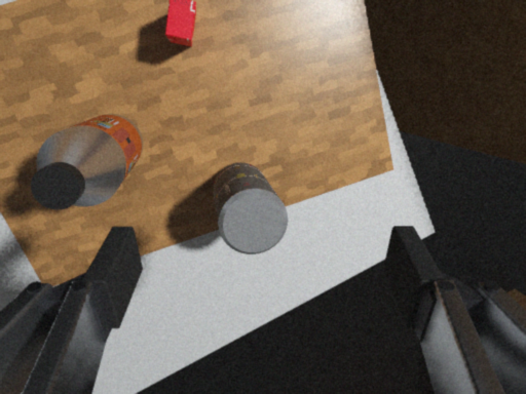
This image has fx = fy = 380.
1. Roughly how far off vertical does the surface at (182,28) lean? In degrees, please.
90
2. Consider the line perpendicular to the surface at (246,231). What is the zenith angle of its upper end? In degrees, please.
0
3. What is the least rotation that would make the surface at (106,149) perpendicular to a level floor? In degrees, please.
26
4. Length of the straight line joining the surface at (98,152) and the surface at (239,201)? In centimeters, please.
12.3
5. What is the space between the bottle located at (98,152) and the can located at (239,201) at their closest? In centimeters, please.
8.8
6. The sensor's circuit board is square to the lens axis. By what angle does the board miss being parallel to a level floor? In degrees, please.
20
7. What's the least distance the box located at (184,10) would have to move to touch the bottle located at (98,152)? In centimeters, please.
9.5
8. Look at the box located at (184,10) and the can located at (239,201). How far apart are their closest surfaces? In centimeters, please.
13.5
